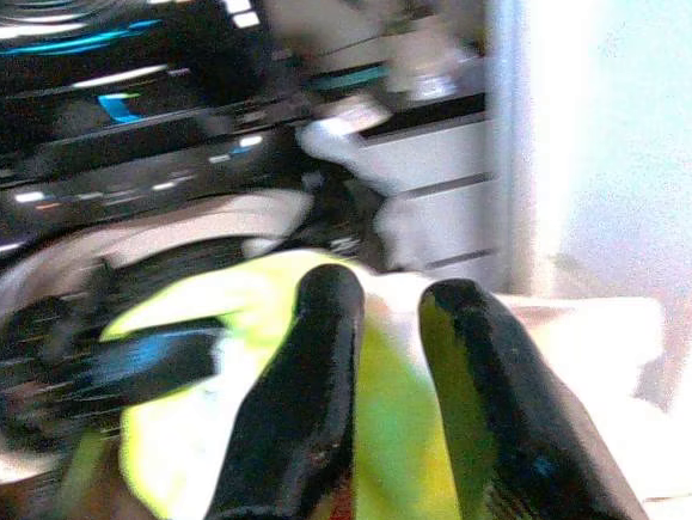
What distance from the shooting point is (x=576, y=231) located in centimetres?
31.0

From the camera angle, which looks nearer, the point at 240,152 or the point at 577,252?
the point at 577,252

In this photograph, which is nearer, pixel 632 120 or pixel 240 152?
pixel 632 120

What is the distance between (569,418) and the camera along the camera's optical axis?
0.06 meters

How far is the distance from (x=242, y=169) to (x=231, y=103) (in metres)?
0.09

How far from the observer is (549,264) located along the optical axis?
13.57 inches

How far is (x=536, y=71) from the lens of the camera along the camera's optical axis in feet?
0.96

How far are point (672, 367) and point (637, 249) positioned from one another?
0.07 metres

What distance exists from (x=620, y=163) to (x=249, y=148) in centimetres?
48.3

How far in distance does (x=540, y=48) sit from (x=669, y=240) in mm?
137

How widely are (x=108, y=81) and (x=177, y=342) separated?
1.679 ft

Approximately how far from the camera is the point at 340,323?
0.255 ft

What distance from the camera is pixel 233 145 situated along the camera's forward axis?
2.088 feet

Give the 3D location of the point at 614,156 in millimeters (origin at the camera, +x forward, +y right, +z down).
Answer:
(264, 150, -58)

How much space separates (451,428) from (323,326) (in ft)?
0.08

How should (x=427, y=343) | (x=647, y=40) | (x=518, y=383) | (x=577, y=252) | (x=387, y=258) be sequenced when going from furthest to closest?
1. (x=387, y=258)
2. (x=577, y=252)
3. (x=647, y=40)
4. (x=427, y=343)
5. (x=518, y=383)

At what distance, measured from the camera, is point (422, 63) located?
1098 mm

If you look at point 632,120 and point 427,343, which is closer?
point 427,343

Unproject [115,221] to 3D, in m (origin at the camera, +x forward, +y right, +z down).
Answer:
(0.644, -0.307, -0.051)

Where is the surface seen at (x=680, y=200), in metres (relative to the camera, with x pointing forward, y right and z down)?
(0.227, 0.161, -0.029)

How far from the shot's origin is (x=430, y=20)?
1104mm

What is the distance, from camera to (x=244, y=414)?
63 mm

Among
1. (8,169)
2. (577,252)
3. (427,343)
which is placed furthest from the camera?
(8,169)
